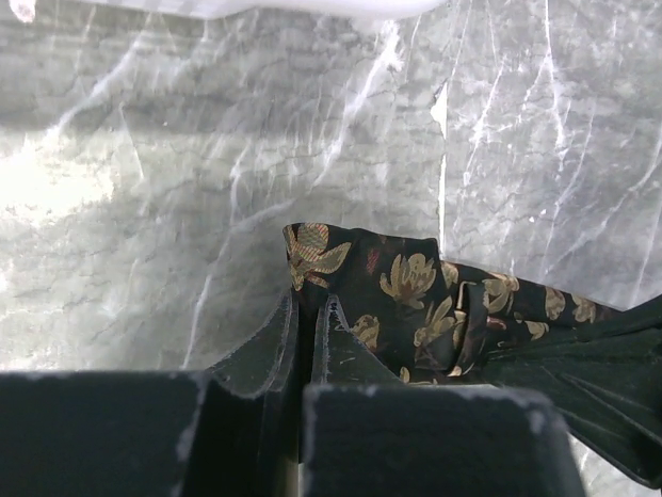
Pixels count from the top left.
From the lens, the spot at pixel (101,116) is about 15.1 centimetres away.
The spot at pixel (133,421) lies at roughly 3.2 centimetres from the camera.
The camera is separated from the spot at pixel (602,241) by 28.0 centimetres.
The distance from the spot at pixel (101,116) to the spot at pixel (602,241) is 30.1 centimetres.
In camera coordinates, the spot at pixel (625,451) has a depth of 17.4 centimetres.
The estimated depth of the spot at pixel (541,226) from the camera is 25.3 centimetres.
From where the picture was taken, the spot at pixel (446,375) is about 21.1 centimetres away.
